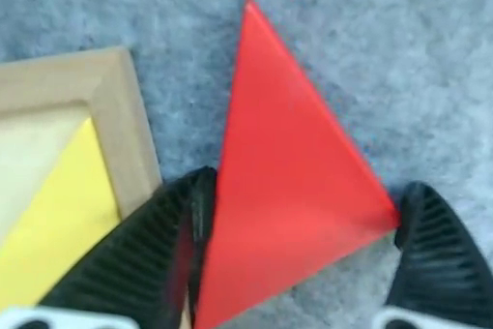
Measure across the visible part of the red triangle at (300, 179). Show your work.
Physical size ≈ 4.1 cm
Edge pixels: (220, 167), (386, 193)
Size in the image = √((386 - 220)² + (193 - 167)²) = 168 px
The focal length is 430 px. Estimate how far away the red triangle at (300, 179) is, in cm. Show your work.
Depth = focal length × physical size / size in the image = 430 × 4.1 / 168 = 10.5 cm
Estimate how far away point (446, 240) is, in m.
0.093
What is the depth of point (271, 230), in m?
0.109
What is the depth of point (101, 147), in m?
0.104
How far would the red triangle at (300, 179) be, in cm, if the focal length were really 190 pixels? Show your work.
Depth = focal length × physical size / size in the image = 190 × 4.1 / 168 = 4.6 cm
